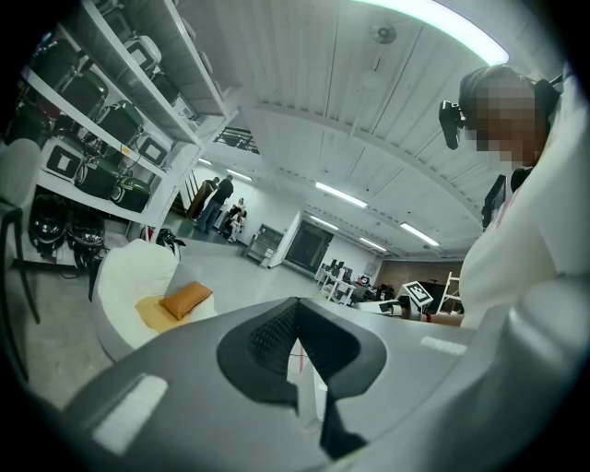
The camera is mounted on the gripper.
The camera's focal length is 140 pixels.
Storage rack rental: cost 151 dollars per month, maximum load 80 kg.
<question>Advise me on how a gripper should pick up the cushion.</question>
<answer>Pinch it gently by an edge or corner so the soft fabric compresses, then lift it slowly.</answer>
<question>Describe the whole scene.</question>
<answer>A wide-angle view shows a large indoor workspace with a white ceiling, long strip lights and shelves of dark bins or cases on the left. A white rounded seat sits near the shelves, and a person wearing a head-mounted device is close by on the right. Other people stand or sit in the background, with a cluttered table farther back.</answer>
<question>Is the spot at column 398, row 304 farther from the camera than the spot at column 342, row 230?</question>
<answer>No.</answer>
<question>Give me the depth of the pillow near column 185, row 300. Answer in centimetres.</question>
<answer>Roughly 71 centimetres.</answer>
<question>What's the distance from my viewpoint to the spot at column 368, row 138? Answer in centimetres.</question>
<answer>Roughly 158 centimetres.</answer>
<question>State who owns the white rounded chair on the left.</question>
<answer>Can't tell from the photo.</answer>
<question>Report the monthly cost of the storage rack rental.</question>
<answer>The storage rack rental costs 151 dollars per month.</answer>
